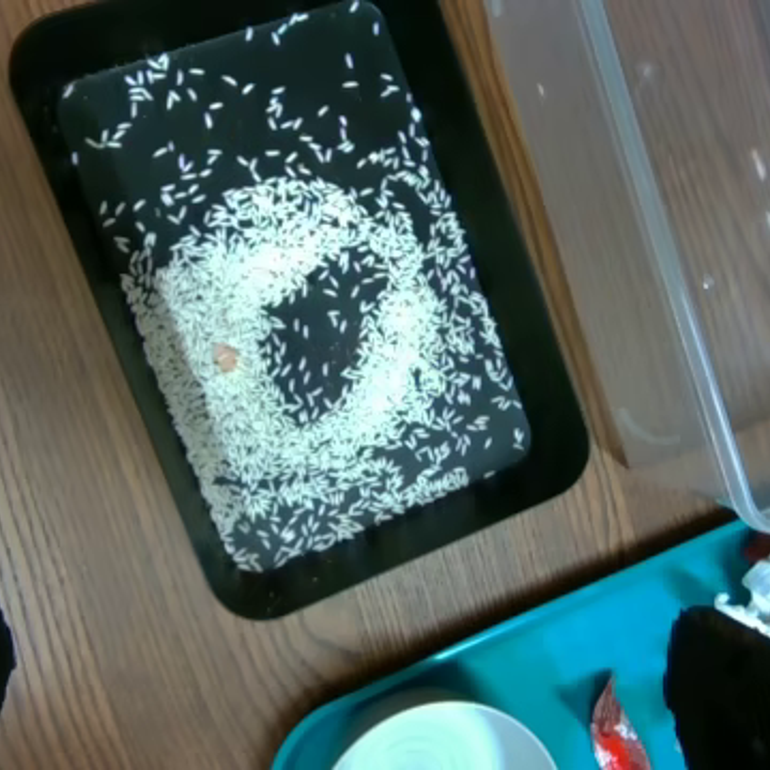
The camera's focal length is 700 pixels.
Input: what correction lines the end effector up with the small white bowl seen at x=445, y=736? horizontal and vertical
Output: 5.5 centimetres right; 24.3 centimetres down
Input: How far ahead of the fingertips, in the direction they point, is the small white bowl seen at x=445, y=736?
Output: approx. 16.8 centimetres
